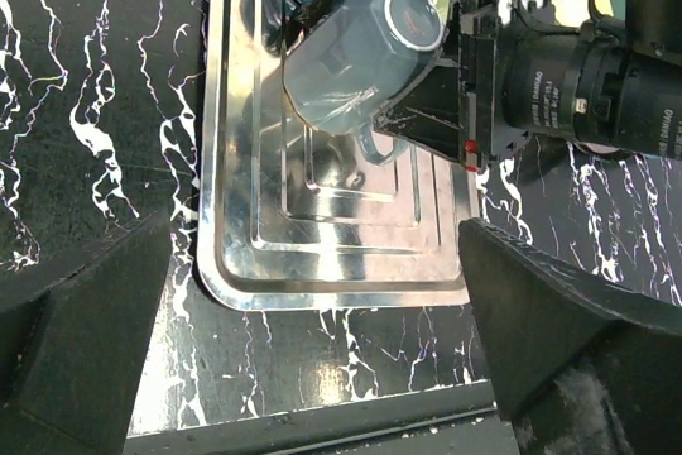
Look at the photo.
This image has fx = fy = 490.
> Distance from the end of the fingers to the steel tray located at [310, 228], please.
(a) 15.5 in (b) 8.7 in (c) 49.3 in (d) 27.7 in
b
